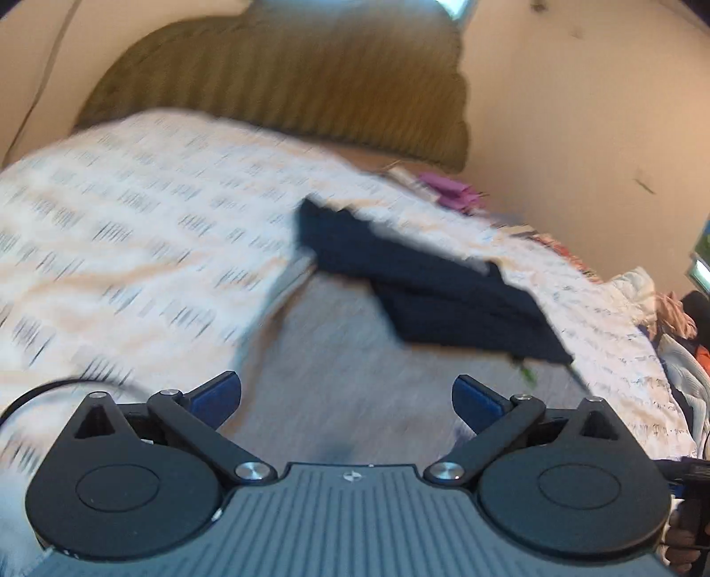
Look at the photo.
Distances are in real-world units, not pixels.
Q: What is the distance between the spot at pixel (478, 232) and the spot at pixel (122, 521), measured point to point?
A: ~74.2 centimeters
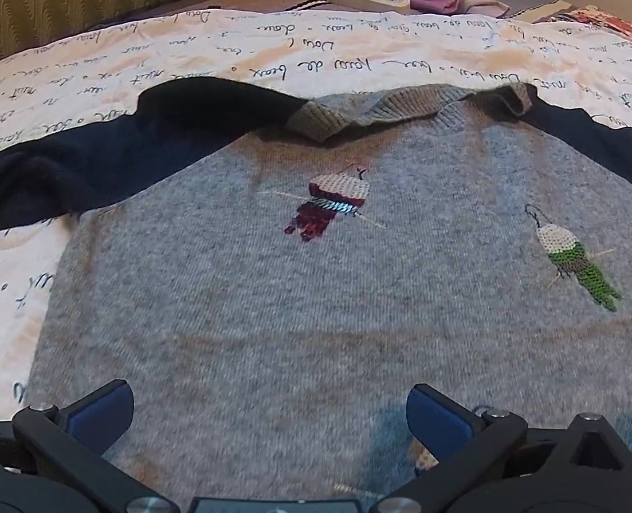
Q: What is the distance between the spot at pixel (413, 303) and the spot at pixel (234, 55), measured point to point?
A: ~34.5 centimeters
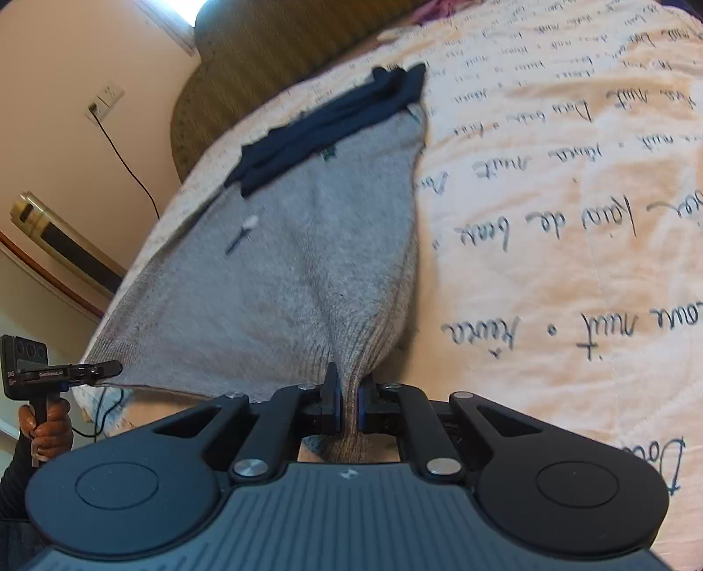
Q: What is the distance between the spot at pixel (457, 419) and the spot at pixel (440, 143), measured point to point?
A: ~26.8 centimeters
